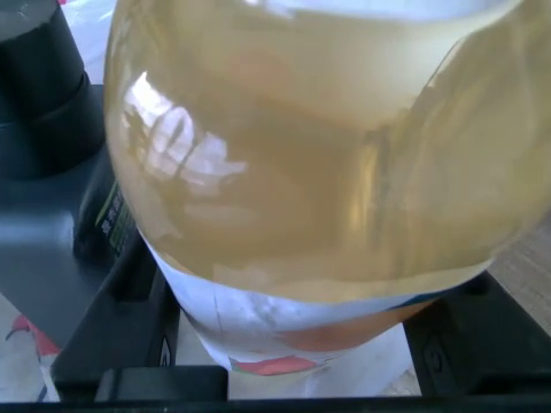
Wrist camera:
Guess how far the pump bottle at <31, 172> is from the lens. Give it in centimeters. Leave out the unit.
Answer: 9
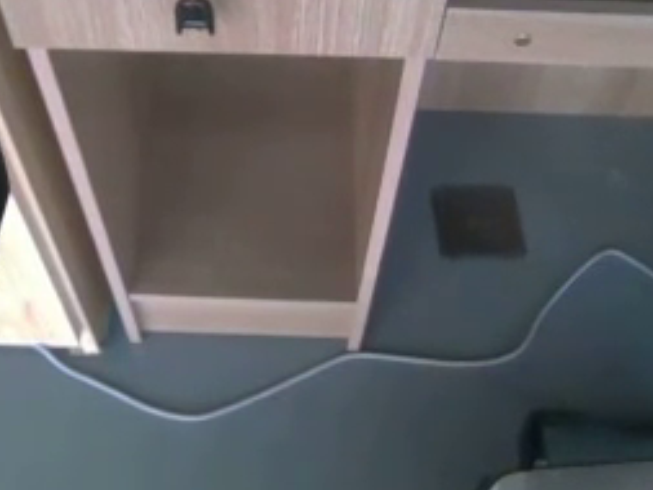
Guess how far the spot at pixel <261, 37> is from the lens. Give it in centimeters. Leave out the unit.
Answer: 57
